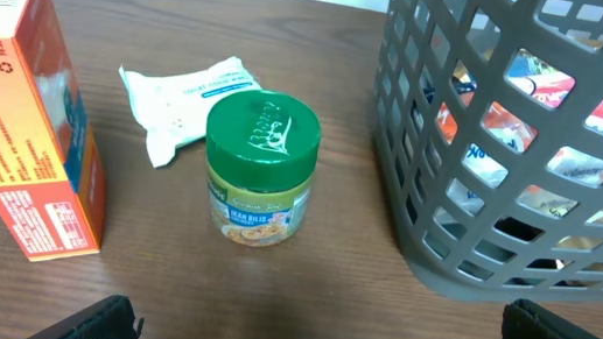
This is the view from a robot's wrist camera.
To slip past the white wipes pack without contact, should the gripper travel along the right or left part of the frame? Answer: right
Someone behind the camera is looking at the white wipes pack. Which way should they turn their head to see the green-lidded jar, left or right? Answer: right
